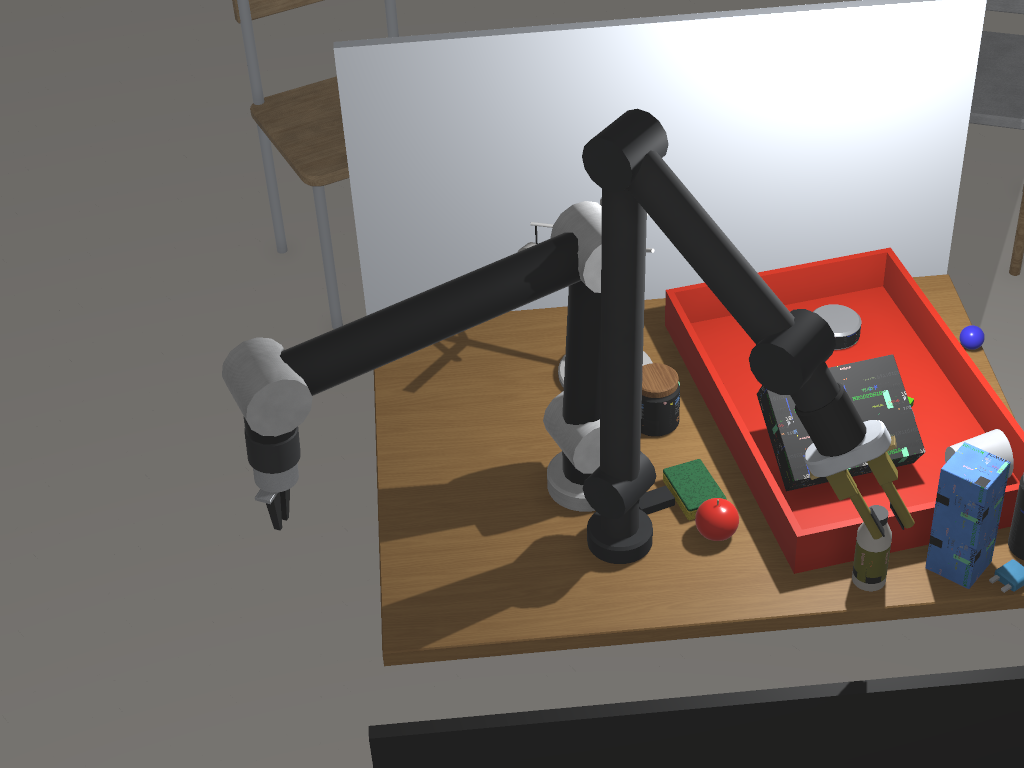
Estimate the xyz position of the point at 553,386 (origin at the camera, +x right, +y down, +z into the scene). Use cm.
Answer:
(6.7, 0.4, 282.7)

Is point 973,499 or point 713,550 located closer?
point 973,499

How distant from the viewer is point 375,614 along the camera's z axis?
365.4cm

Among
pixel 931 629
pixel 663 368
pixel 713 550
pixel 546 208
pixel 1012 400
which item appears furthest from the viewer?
pixel 1012 400

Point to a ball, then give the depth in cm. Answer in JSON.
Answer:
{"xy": [972, 337], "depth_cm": 282.5}

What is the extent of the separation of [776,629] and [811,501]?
0.786 ft

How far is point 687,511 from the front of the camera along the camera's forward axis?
2570 millimetres

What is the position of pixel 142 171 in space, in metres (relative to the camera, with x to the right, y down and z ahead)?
(-1.063, -0.612, 5.003)

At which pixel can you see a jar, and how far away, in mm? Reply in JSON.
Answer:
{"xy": [659, 400], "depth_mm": 2671}

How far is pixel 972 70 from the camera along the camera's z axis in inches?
110.14

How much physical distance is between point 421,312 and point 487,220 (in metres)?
0.670

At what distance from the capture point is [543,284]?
2.317m

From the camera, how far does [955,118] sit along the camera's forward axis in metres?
2.854

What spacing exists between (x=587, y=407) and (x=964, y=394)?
65.2 cm

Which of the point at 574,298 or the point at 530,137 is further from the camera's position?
the point at 530,137

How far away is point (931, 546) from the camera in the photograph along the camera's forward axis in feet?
8.045

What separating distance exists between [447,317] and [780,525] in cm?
60.1

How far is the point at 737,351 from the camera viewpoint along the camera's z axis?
2870mm

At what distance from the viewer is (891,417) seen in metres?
2.597
